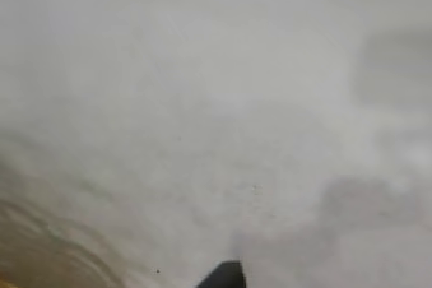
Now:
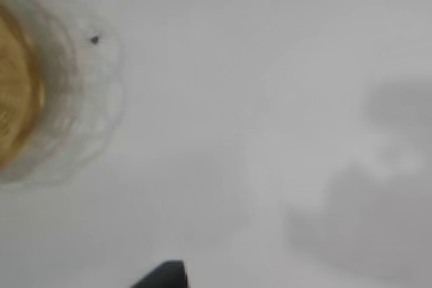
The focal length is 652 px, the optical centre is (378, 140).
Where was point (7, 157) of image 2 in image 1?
out of view
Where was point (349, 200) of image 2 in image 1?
out of view
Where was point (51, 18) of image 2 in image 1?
out of view
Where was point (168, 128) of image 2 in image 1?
out of view
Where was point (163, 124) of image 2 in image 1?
out of view
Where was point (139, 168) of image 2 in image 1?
out of view
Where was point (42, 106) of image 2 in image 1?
out of view
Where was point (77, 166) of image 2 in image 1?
out of view
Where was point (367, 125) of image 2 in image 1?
out of view
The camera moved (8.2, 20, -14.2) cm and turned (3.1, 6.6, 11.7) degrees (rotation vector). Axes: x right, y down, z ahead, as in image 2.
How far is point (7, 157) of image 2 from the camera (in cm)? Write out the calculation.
Match in image 1: out of view, so can't triangulate
Depth ≈ 37.2 cm
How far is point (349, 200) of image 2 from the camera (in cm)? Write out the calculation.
Match in image 1: out of view, so can't triangulate
Depth ≈ 37.8 cm
